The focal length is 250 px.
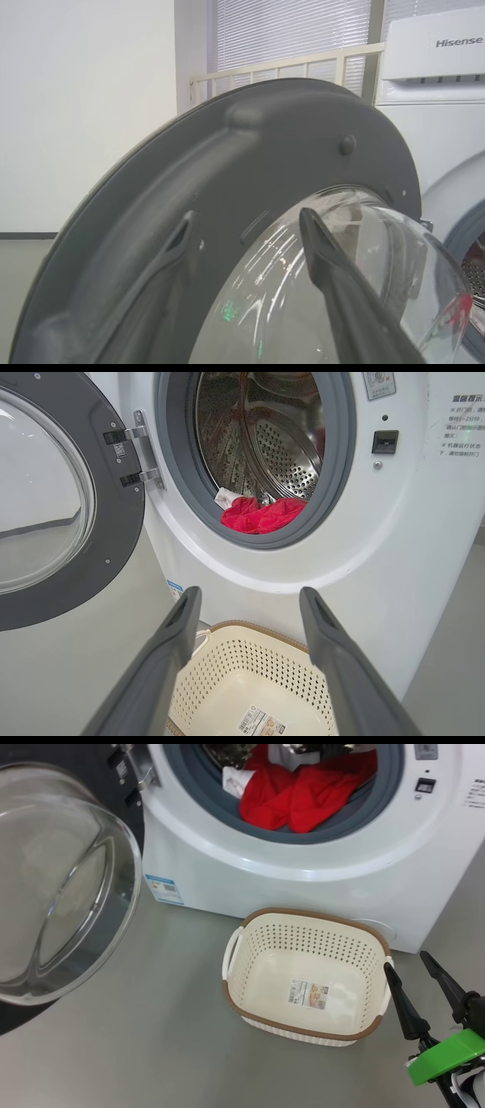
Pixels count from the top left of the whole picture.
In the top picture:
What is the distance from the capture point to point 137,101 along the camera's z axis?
1297 millimetres

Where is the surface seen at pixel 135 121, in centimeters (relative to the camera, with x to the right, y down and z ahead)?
(-56.4, -31.9, 131.4)

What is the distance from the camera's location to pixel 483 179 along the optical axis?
303mm

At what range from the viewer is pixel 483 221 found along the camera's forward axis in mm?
310

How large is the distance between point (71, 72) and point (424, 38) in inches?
58.30

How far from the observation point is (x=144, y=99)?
1.299 m

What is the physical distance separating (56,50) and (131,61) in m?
0.360

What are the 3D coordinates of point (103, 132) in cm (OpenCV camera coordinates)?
(-72.5, -26.0, 130.0)

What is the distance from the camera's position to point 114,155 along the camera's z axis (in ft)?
4.309

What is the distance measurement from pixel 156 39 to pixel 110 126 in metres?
0.505

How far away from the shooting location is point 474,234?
31.9 cm

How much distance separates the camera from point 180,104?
134.0 centimetres

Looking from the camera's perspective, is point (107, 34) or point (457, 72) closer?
point (457, 72)

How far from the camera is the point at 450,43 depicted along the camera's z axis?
0.972ft

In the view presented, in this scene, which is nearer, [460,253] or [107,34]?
[460,253]

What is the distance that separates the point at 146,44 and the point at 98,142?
56.7 centimetres
